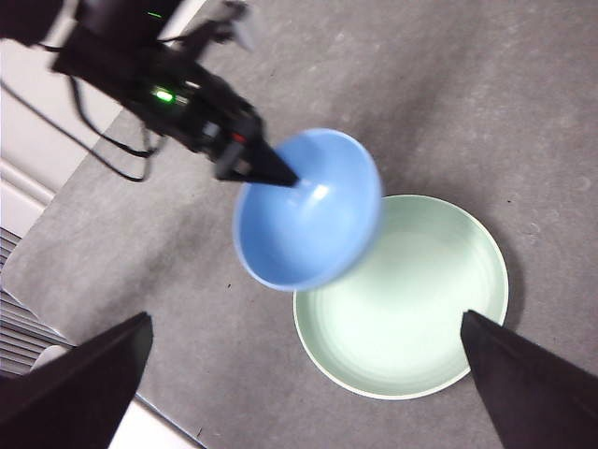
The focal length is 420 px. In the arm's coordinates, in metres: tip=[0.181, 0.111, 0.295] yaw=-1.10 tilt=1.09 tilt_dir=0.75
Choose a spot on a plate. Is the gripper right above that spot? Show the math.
Plate: at (410, 308)
Spot straight below the gripper: below the picture
Error right in the picture ≈ -0.024 m
Error up in the picture ≈ 0.125 m
Picture right, in the arm's axes = (cos(yaw), sin(yaw)) = (cos(-1.10), sin(-1.10)) = (0.454, -0.891)
Picture up, in the arm's axes = (-sin(yaw), cos(yaw)) = (0.891, 0.454)
Move = error right × picture right + error up × picture up = -0.024 × (0.454, -0.891) + 0.125 × (0.891, 0.454) = (0.100, 0.078) m
Goal = tip + move = (0.181, 0.111) + (0.100, 0.078) = (0.281, 0.189) m
Distance to move = √(0.100² + 0.078²) = 0.127 m
Lined up (within 0.02 m)? 0.127 ≥ 0.02, so no
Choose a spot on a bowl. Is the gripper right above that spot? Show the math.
Bowl: at (307, 211)
Spot straight below the gripper: below the picture
Error right in the picture ≈ -0.090 m
Error up in the picture ≈ 0.203 m
Picture right, in the arm's axes = (cos(yaw), sin(yaw)) = (cos(-1.10), sin(-1.10)) = (0.454, -0.891)
Picture up, in the arm's axes = (-sin(yaw), cos(yaw)) = (0.891, 0.454)
Move = error right × picture right + error up × picture up = -0.090 × (0.454, -0.891) + 0.203 × (0.891, 0.454) = (0.140, 0.172) m
Goal = tip + move = (0.181, 0.111) + (0.140, 0.172) = (0.321, 0.283) m
Distance to move = √(0.140² + 0.172²) = 0.222 m
Lined up (within 0.02 m)? 0.222 ≥ 0.02, so no
